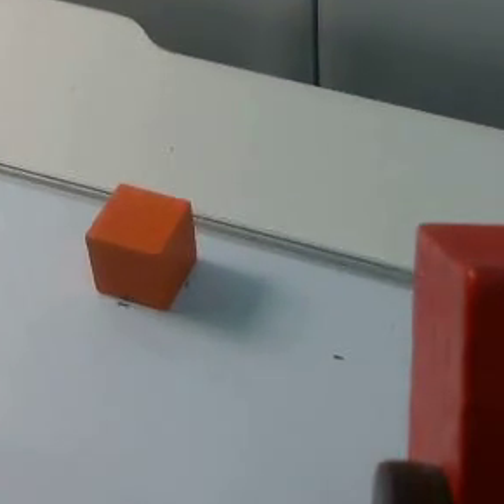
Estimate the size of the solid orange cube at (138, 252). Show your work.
True size ≈ 6.9 cm
Opposite edges: (125, 300), (156, 193)
Size in the image = √((156 − 125)² + (300 − 193)²) = 111 px
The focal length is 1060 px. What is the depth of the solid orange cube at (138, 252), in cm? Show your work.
Depth = focal length × true size ÷ size in the image = 1060 × 6.9 ÷ 111 = 65.9 cm
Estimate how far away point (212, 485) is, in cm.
57.1
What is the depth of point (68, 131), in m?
0.778
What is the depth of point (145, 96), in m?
0.803
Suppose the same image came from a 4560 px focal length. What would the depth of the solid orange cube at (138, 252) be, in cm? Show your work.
Depth = focal length × true size ÷ size in the image = 4560 × 6.9 ÷ 111 = 283.5 cm
